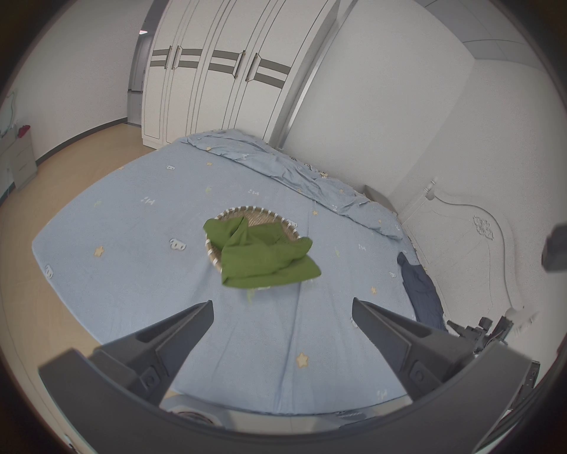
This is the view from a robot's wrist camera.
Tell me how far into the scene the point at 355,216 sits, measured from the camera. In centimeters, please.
about 90.9 centimeters
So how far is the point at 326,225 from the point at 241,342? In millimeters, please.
about 610 millimeters
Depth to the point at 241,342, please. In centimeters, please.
about 28.7 centimeters
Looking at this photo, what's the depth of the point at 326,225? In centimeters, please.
about 74.2 centimeters
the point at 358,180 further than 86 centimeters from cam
yes
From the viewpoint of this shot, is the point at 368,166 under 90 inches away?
yes
